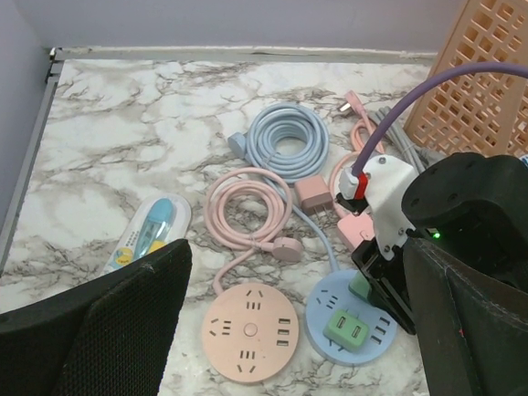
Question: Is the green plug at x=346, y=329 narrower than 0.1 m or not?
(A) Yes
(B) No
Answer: A

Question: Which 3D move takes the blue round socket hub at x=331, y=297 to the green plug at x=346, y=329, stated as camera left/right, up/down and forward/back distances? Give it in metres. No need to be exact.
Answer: Right by 0.01 m, then down by 0.02 m, then back by 0.06 m.

